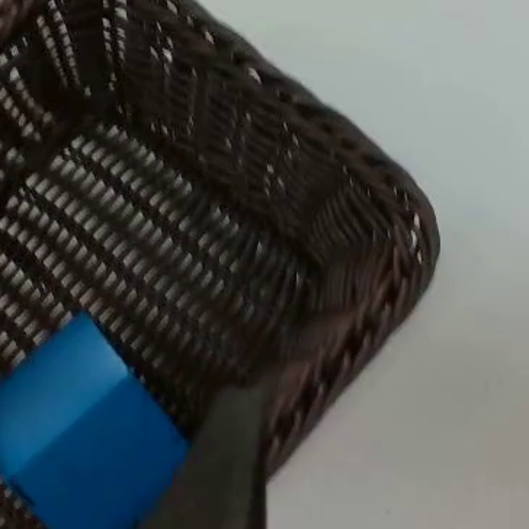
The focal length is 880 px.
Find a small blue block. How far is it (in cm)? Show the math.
Location: (82, 441)
Endpoints: (17, 490), (144, 389)
Apparent size = sqrt((144 - 17)^2 + (490 - 389)^2) = 162 px
Real size: about 5.5 cm
Distance from the camera = focal length * real size / apparent size = 880 * 5.5 / 162 = 29.9 cm
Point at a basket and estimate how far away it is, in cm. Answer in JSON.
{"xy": [95, 153], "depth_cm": 50.5}
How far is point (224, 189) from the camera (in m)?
0.478
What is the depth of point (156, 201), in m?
0.486
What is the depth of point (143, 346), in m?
0.448
